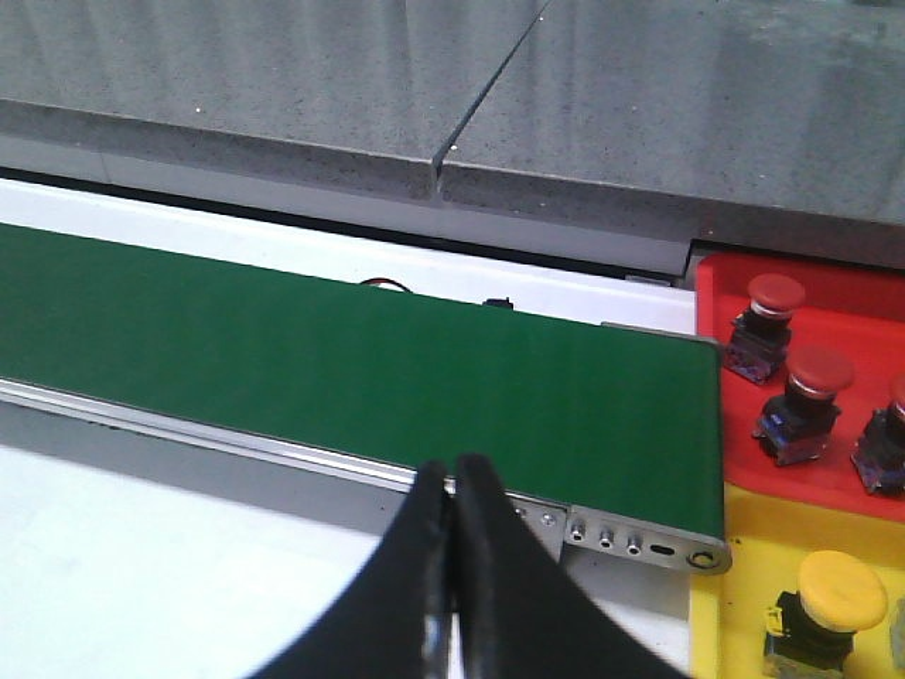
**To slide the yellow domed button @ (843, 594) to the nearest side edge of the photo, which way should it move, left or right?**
right

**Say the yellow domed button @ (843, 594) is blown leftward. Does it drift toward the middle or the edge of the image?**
the middle

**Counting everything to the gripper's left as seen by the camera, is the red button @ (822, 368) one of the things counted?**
no

